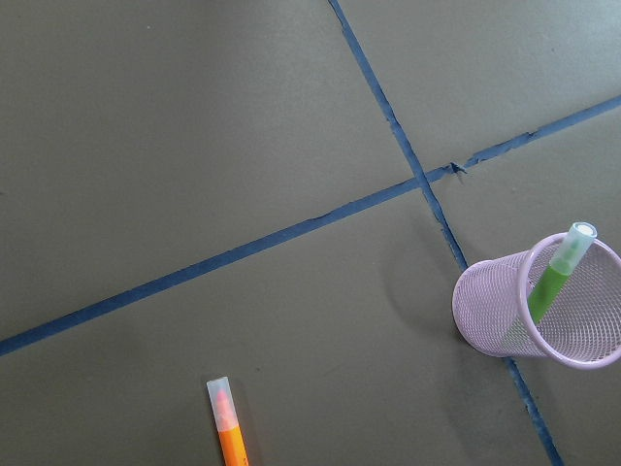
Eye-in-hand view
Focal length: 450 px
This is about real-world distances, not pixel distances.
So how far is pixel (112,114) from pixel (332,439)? The distance is about 31.4 centimeters.
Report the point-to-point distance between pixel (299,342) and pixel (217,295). The distance is about 7.4 centimeters.
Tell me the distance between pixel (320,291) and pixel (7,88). ~30.1 centimeters
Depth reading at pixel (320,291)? It's about 36.9 centimeters away.
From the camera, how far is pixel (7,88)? It's 36.1 centimeters away.
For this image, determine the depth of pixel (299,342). It's roughly 35.7 centimeters from the lens.
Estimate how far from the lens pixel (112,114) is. That's 37.1 centimeters.
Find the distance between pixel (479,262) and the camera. Somewhere near 39.3 centimeters.
